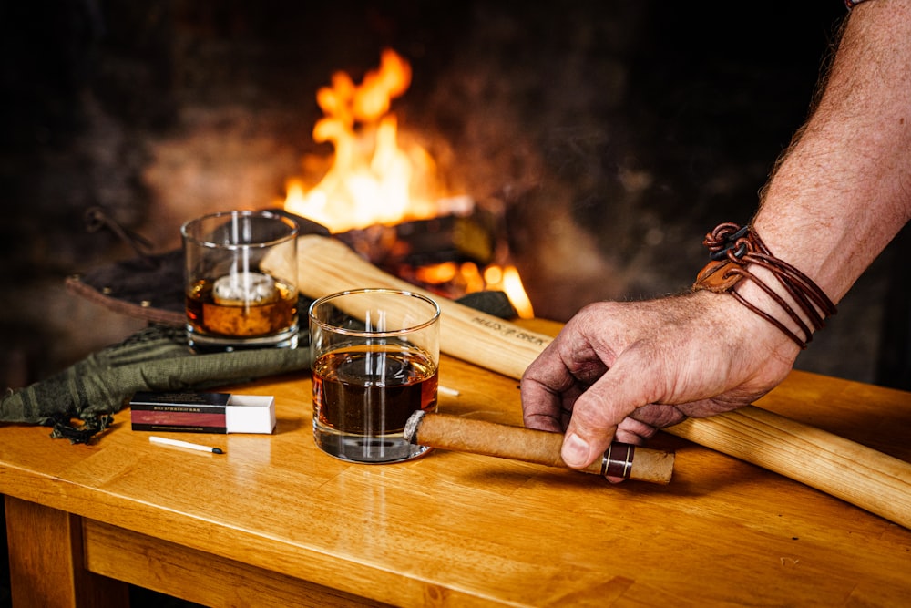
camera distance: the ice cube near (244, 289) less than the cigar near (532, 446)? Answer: no
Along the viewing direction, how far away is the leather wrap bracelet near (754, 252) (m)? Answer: 0.797 m
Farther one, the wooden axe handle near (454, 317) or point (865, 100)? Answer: the wooden axe handle near (454, 317)
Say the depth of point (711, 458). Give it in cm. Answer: 83.7 cm
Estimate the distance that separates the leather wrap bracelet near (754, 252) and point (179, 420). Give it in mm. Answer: 337 mm
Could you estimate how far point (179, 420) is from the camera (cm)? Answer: 84.3 cm
